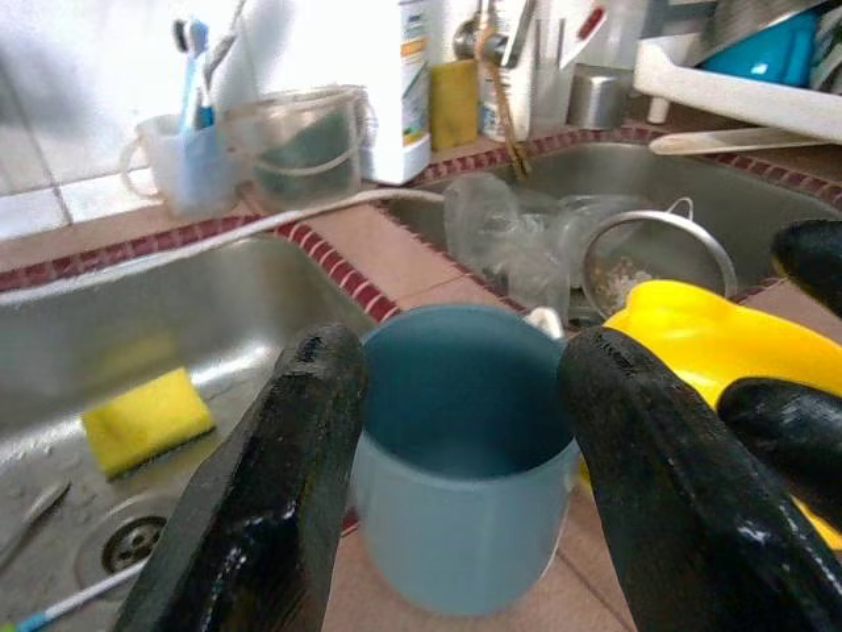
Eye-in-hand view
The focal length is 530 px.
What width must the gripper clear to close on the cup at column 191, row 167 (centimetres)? Approx. 10.5 cm.
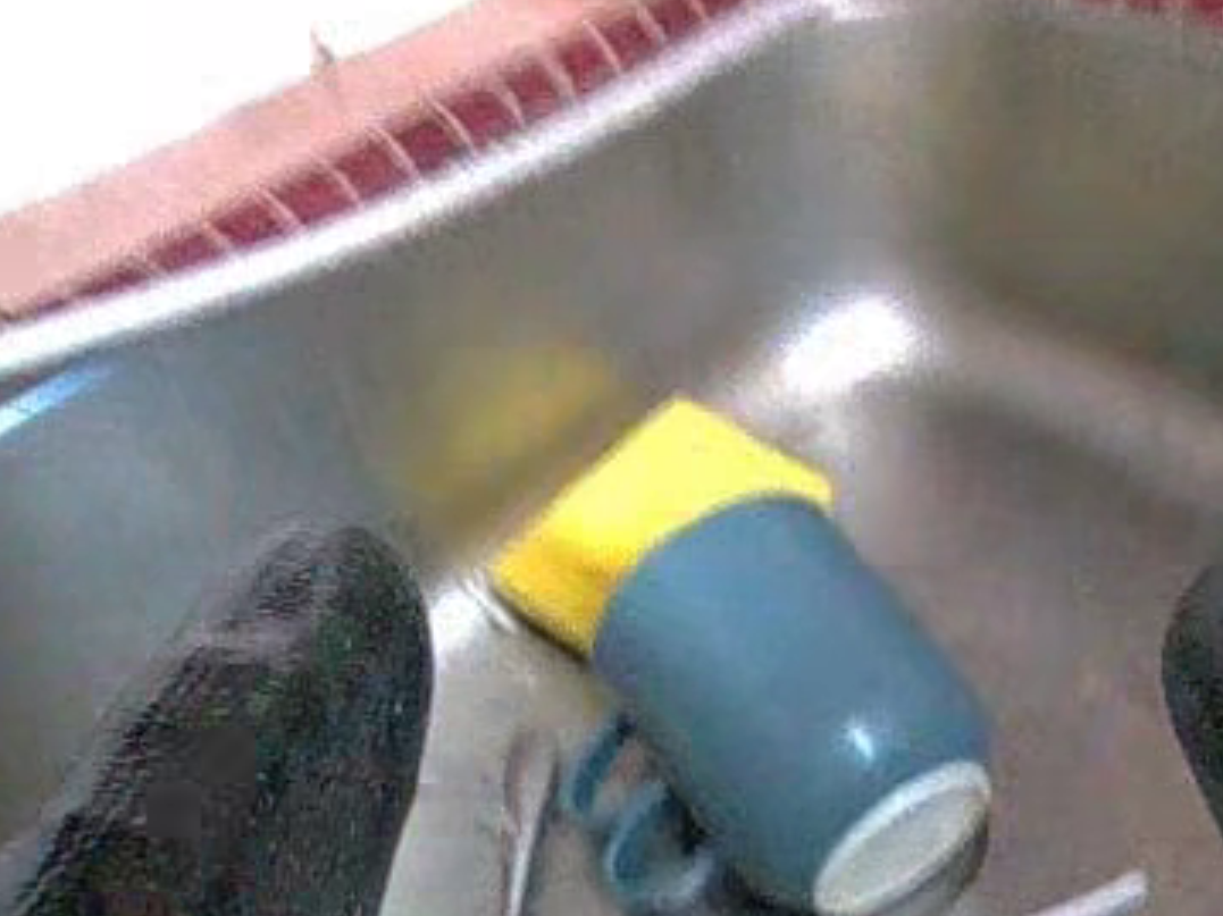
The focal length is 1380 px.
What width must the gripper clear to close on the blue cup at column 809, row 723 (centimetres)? Approx. 9.4 cm.
